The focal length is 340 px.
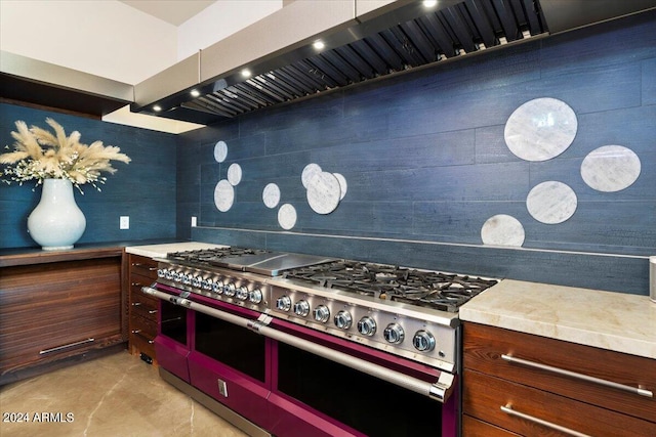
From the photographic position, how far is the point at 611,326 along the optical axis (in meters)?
0.88

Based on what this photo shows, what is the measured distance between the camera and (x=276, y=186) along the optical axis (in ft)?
8.21

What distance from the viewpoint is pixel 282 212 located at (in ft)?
8.09

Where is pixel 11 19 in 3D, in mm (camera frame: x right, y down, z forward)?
(-2205, -1387, 2379)

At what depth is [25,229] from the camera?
250cm

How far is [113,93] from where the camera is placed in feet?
7.83

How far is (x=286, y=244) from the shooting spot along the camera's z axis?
7.70 ft

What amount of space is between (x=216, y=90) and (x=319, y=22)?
3.05ft

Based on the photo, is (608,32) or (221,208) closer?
(608,32)

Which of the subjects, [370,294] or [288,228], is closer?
[370,294]

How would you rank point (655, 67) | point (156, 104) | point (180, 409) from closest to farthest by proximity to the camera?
point (655, 67)
point (180, 409)
point (156, 104)

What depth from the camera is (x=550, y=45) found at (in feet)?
4.73

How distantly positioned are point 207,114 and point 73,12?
50.5 inches

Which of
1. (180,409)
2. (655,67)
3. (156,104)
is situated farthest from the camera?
(156,104)

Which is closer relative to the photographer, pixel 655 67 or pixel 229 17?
pixel 655 67

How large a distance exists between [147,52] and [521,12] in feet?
10.1

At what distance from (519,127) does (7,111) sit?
325cm

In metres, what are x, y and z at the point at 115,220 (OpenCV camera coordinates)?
(-1.84, 0.02, 2.96)

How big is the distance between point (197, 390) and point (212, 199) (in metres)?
1.57

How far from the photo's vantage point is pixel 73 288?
2.38 metres

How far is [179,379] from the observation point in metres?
2.10

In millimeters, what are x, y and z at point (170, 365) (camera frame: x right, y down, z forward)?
(-979, 919, 2123)

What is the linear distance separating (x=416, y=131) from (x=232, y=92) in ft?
3.99
